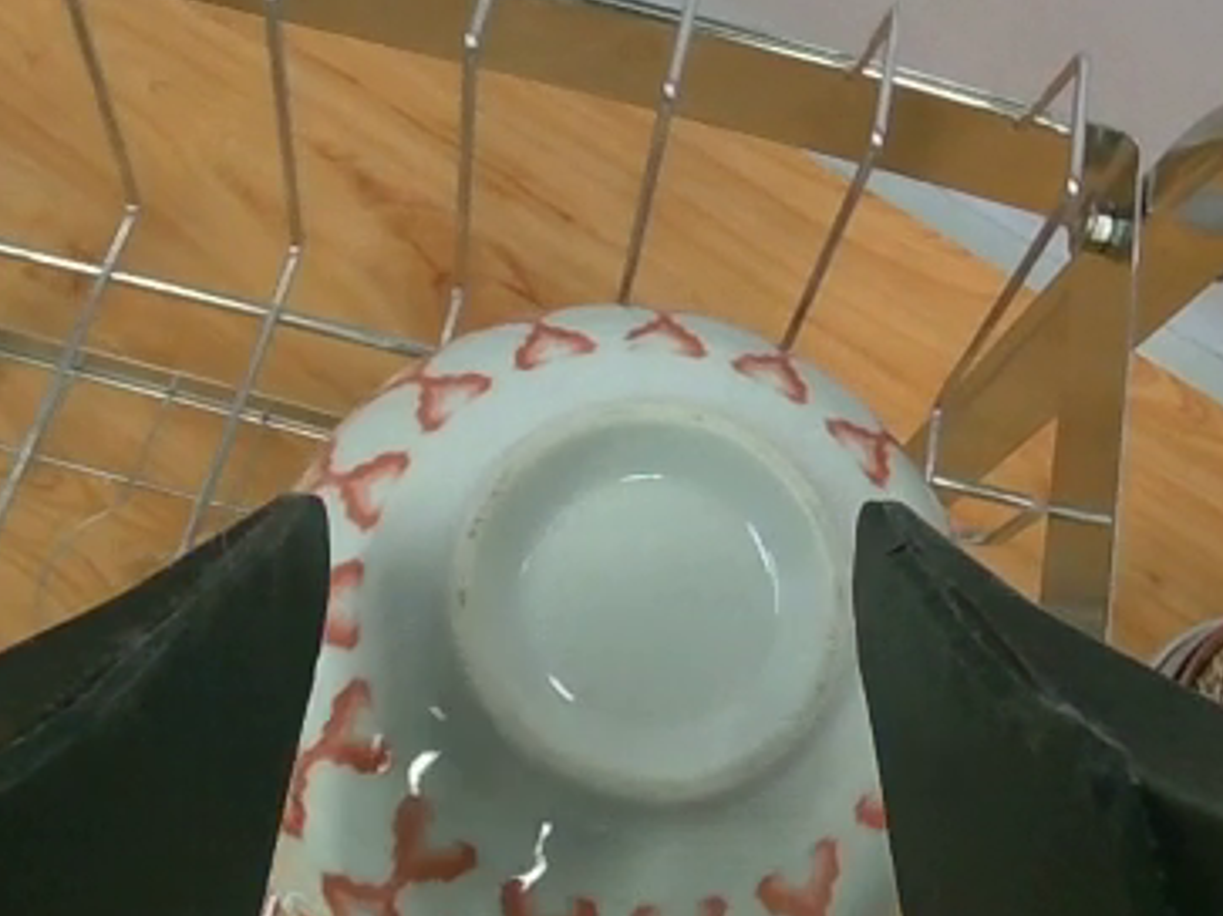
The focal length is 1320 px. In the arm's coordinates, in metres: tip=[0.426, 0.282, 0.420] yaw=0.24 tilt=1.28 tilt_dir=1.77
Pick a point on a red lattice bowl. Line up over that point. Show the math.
Red lattice bowl: at (621, 641)
Where the gripper would land: (582, 553)
Error right in the image ≈ 0.005 m
Error up in the image ≈ -0.009 m
Image right, in the arm's axes = (cos(yaw), sin(yaw)) = (cos(0.24), sin(0.24)) = (0.971, 0.238)
Image up, in the arm's axes = (-sin(yaw), cos(yaw)) = (-0.238, 0.971)
Move = error right · image right + error up · image up = 0.005 · (0.971, 0.238) + (-0.009) · (-0.238, 0.971) = (0.007, -0.008) m
Target = tip + move = (0.426, 0.282) + (0.007, -0.008) = (0.433, 0.274) m
Length of the move = √(0.007² + (-0.008)²) = 0.011 m
Already lined up (within 0.02 m)? 0.011 < 0.02, so yes
